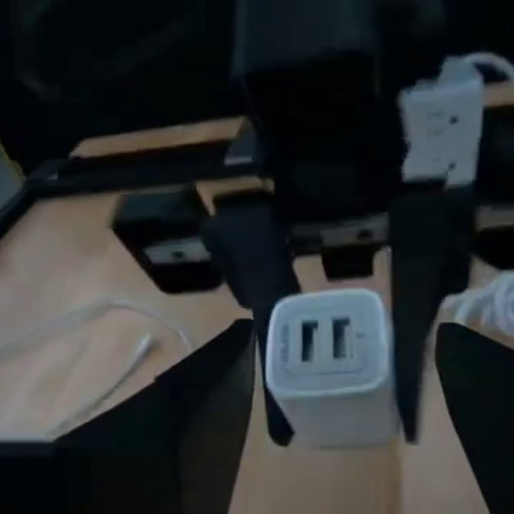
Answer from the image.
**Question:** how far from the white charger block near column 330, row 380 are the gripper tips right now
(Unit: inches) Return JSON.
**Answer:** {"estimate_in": 0.5}

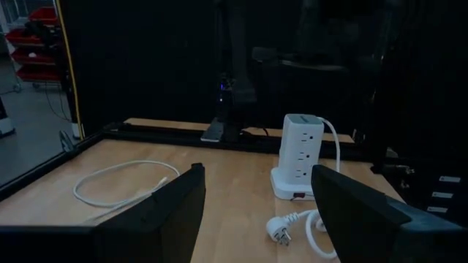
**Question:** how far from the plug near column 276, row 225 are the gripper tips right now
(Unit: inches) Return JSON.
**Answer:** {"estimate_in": 10.5}

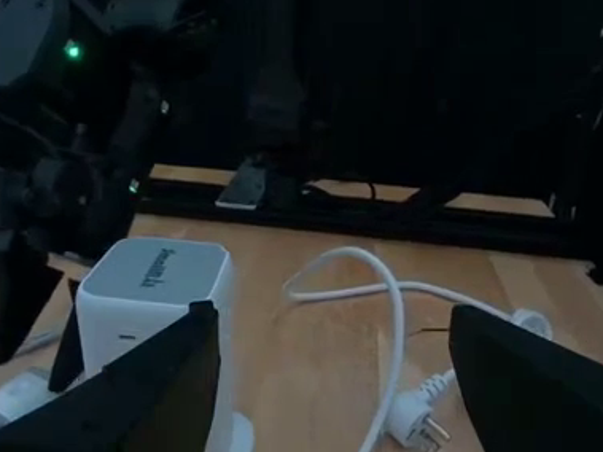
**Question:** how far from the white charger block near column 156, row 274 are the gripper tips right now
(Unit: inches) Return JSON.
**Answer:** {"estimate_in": 5.5}

